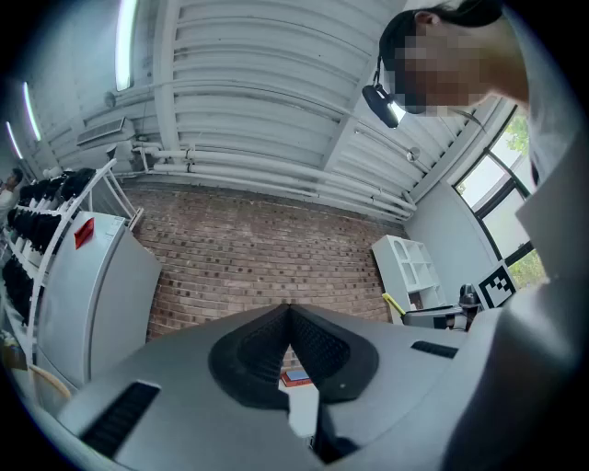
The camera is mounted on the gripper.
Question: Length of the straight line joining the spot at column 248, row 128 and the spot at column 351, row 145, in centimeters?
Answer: about 128.8 centimeters

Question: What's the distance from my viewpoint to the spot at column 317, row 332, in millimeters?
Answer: about 75 millimeters

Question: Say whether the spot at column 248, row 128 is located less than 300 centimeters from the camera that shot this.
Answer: yes

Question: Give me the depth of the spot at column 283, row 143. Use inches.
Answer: about 59.9 inches

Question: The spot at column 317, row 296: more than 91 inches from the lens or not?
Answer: no

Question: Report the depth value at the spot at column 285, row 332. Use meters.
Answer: about 0.097 meters

